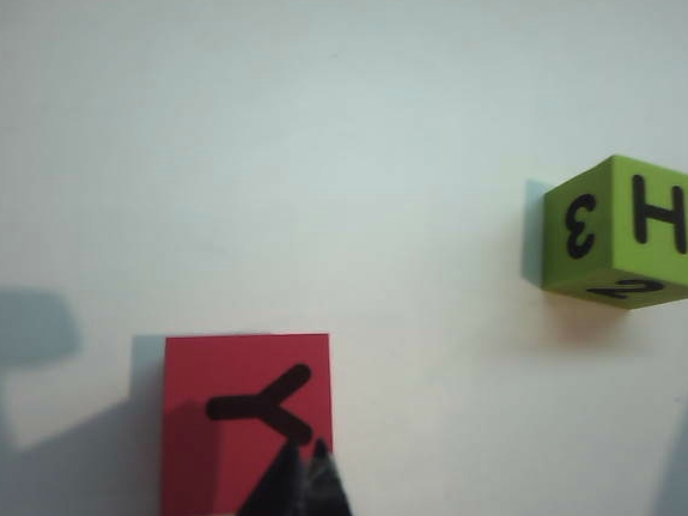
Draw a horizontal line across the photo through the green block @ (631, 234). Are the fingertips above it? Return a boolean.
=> False
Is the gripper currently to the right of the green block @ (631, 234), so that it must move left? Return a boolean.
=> False
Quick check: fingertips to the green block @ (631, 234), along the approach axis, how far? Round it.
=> 13 centimeters
